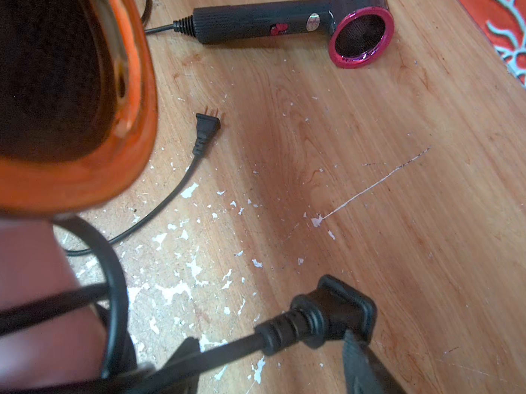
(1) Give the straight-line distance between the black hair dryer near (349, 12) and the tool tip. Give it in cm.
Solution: 32.3 cm
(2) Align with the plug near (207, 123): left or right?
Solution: Left
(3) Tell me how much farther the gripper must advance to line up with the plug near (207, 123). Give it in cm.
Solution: 22.4 cm
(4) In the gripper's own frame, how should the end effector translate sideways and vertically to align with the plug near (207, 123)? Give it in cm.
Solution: Left by 7.5 cm and up by 4.0 cm
